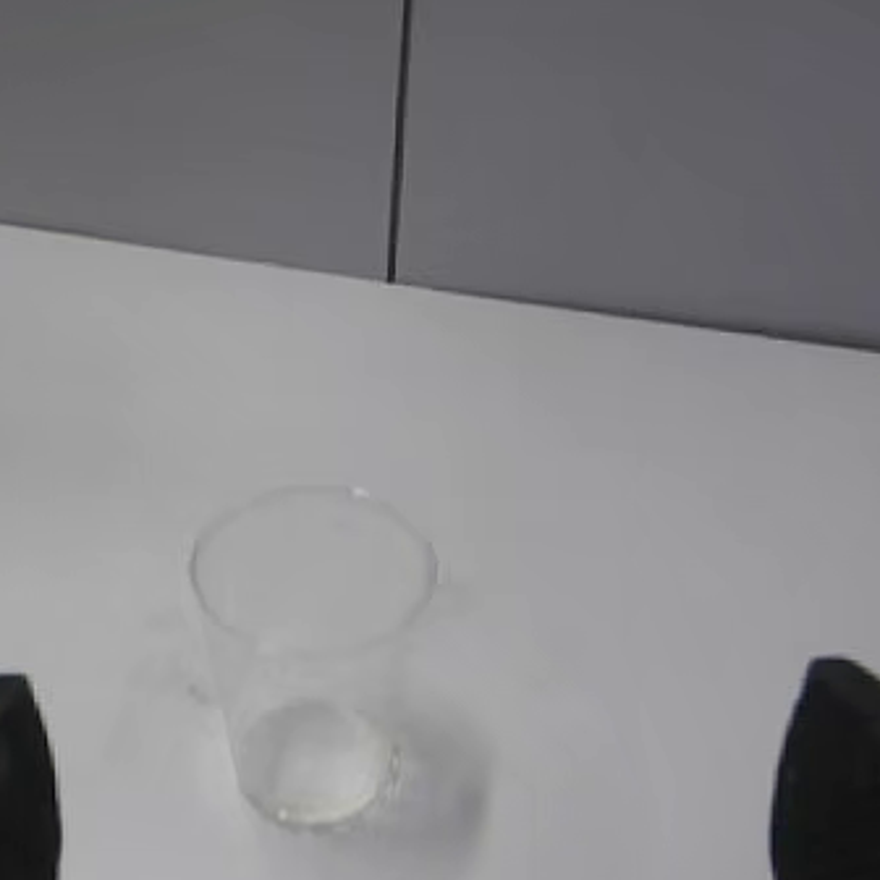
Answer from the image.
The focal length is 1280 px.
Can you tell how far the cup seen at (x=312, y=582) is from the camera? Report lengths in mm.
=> Roughly 444 millimetres.
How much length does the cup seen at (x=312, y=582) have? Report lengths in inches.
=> It's 4.2 inches long.
